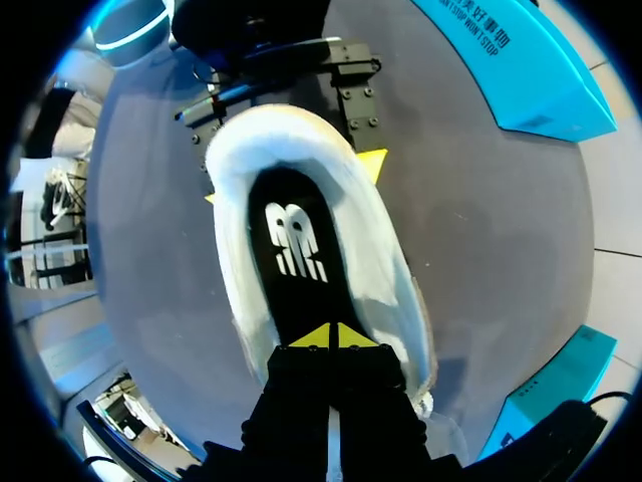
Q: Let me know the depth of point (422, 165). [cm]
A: 16.8 cm.
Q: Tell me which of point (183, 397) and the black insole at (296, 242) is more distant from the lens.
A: Point (183, 397).
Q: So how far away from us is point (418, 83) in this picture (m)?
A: 0.161 m.
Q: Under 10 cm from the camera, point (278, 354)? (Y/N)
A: Y.
